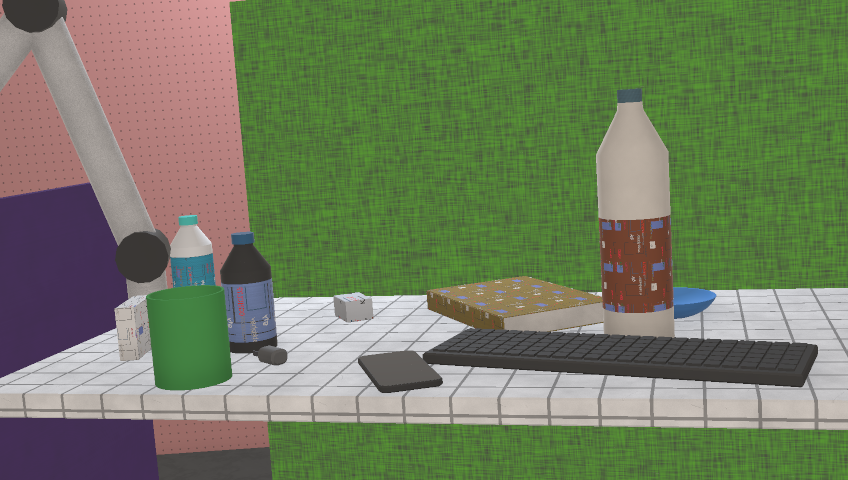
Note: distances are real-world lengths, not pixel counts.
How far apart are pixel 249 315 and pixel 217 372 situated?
0.152 meters

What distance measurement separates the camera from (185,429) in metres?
3.918

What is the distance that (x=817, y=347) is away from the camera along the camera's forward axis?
117.0 centimetres

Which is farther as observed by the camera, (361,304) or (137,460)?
(137,460)

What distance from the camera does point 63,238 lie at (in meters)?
1.620

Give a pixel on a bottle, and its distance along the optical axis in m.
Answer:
(248, 296), 1.362 m

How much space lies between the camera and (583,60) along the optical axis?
1.896 metres

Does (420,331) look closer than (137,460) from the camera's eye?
Yes

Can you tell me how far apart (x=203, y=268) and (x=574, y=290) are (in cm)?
59.4

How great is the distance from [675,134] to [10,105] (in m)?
2.710

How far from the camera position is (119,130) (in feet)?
12.345

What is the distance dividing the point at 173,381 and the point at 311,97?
3.080ft

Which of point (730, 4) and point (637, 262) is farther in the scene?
point (730, 4)

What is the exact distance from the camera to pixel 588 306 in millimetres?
1400

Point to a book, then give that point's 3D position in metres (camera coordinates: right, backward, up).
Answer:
(517, 305), at (0.127, -1.418, -0.089)

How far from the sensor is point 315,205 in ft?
6.783

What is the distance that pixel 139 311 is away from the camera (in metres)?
1.391

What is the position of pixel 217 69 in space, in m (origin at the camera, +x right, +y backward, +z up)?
(-0.742, -3.739, 0.612)

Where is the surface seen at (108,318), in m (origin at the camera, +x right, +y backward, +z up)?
(-0.526, -1.737, -0.131)
